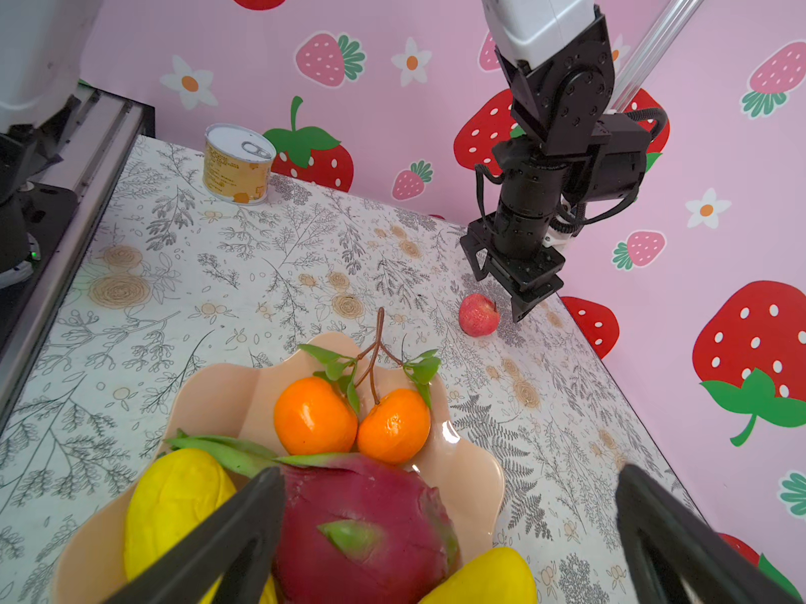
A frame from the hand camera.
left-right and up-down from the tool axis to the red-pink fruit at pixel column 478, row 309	4.2 centimetres right; 14.1 centimetres down.
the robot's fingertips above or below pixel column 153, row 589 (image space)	Above.
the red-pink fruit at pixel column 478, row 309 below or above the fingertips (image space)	Above.
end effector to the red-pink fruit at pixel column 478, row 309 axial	34.4 centimetres.
